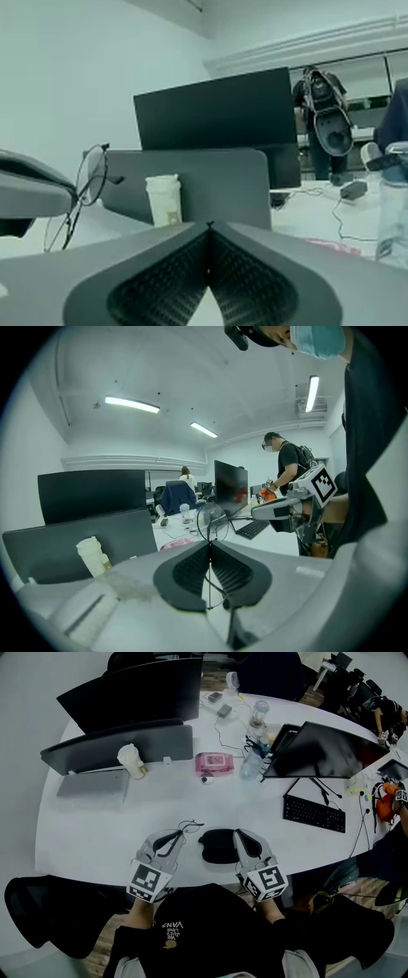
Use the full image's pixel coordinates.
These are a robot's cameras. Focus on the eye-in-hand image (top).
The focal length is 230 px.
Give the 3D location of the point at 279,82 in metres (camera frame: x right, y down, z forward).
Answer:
(0.219, -0.225, 0.606)

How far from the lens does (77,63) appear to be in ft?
5.950

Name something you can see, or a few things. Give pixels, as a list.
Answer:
- glasses [93,175]

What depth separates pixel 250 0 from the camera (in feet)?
9.935

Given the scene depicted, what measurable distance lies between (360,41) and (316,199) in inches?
109.51

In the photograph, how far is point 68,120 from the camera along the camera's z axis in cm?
179.0

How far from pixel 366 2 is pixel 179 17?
2.732 meters

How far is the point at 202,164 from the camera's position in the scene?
1.981 feet

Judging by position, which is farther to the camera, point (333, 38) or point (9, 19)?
point (333, 38)

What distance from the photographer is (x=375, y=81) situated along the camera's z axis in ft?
8.752

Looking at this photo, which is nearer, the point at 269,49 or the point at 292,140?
the point at 292,140

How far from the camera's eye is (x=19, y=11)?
1.293 meters

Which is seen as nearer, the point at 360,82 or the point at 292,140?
the point at 292,140

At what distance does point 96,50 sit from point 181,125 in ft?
5.836

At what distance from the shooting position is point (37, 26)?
1.449 metres

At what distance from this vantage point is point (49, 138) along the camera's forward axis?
1.660 metres

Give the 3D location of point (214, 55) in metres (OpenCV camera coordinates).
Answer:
(0.179, -1.844, 3.634)

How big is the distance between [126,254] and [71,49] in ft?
7.502
